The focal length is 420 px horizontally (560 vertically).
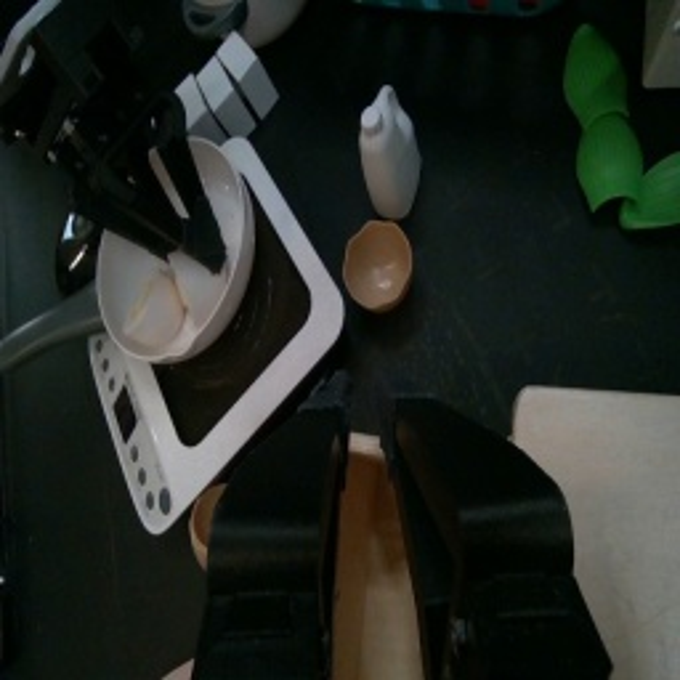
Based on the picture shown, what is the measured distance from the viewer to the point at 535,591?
7.0 cm

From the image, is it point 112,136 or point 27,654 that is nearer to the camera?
point 112,136

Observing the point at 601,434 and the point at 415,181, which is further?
the point at 415,181

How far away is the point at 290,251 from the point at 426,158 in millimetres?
108

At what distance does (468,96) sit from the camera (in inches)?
11.54

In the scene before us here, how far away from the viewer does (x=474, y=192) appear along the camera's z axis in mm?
275

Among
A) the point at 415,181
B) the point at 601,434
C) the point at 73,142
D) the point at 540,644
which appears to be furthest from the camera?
the point at 415,181

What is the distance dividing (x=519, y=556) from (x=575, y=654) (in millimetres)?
13

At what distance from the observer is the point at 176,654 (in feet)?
0.89

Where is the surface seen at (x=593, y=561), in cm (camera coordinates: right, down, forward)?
(7.8, 5.2, 12.8)

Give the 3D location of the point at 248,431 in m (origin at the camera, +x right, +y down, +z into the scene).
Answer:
(-0.058, 0.043, 0.257)

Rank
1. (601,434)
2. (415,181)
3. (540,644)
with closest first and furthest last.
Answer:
(540,644), (601,434), (415,181)

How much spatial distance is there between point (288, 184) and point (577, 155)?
202 mm

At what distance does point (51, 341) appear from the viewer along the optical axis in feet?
0.96

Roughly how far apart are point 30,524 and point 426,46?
42.5 centimetres

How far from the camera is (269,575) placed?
7.0 cm

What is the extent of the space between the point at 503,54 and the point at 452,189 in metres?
0.09

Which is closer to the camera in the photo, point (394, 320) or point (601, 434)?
point (601, 434)

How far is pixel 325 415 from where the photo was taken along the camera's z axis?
0.350ft

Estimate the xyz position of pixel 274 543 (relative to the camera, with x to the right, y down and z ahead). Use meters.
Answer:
(-0.011, 0.026, 0.070)

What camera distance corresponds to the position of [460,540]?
0.232ft

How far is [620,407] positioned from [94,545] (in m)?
0.34

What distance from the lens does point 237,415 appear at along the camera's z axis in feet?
0.85
